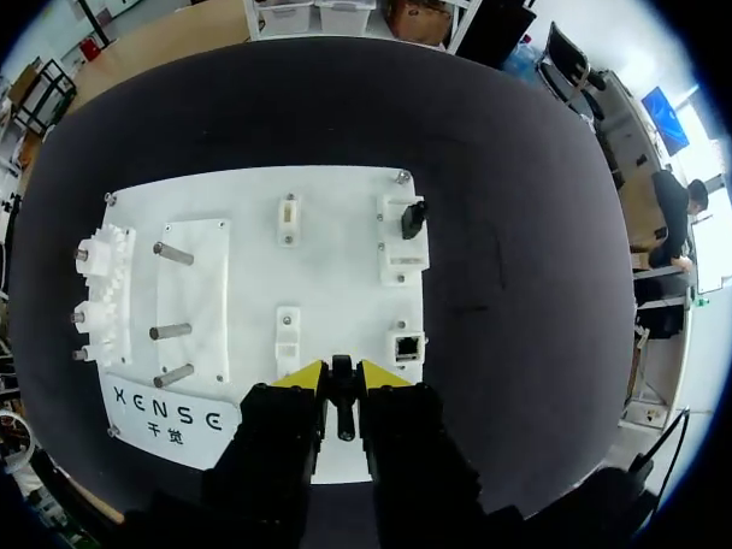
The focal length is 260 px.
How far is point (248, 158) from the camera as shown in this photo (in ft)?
0.59

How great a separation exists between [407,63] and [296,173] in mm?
209

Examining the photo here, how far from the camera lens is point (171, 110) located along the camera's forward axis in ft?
0.56

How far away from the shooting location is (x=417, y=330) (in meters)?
0.18

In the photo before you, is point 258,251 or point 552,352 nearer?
point 258,251

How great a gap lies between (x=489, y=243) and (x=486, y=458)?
211 millimetres

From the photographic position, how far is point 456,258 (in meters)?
0.20

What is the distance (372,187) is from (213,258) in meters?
0.13

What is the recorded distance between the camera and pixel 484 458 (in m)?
0.18

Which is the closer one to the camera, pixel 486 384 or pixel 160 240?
pixel 160 240

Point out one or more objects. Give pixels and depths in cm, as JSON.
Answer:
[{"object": "board", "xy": [224, 195], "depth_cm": 16.7}]

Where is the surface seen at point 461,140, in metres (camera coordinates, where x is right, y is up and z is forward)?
(0.097, 0.133, 0.216)

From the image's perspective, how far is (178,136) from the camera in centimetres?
17.2

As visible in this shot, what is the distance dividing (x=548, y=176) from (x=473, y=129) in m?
0.11

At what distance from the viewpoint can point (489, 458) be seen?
18.4 cm

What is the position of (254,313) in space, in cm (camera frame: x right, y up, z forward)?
(-7.6, -2.7, 16.1)

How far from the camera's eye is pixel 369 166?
18.7 cm
